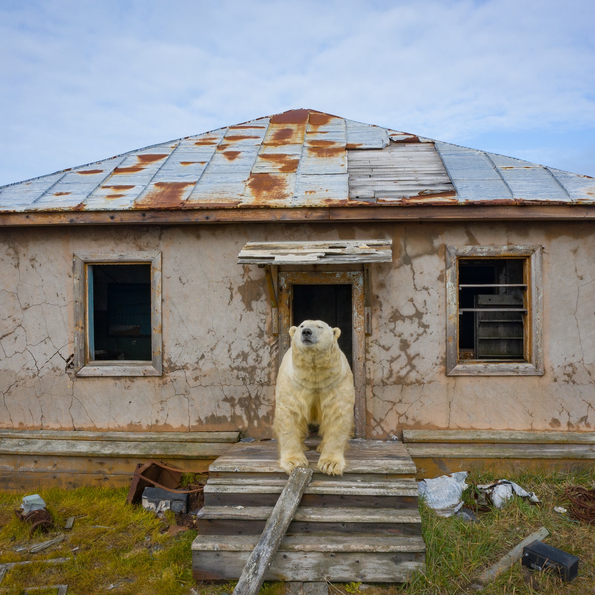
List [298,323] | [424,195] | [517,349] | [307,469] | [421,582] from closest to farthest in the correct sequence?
[421,582]
[307,469]
[424,195]
[517,349]
[298,323]

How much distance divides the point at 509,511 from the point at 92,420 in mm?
4615

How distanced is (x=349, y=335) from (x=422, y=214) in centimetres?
422

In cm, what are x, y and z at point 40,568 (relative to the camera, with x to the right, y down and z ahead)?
(-210, 222, 367)

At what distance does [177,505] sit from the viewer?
454 cm

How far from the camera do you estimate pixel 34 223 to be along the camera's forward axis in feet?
16.9

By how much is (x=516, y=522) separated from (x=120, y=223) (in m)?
5.06

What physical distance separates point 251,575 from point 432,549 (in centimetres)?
147

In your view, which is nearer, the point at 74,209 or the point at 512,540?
the point at 512,540

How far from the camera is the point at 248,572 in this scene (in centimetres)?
304

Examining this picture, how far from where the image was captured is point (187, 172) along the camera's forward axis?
5941 mm

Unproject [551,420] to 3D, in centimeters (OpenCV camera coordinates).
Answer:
(286, 139, 505)

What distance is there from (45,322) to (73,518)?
2278 mm

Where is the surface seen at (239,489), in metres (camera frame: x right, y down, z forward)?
(-0.49, 1.62, 3.77)

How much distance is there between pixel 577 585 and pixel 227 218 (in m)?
4.43

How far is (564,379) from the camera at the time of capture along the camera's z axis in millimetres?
5047

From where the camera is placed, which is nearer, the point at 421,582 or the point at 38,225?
the point at 421,582

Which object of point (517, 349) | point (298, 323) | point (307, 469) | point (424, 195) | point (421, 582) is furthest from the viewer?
point (298, 323)

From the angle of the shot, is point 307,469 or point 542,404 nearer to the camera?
point 307,469

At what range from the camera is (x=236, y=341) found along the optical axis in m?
5.27

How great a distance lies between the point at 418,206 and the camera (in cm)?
484

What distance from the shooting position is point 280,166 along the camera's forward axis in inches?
234

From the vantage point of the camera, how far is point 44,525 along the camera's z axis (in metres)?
4.26
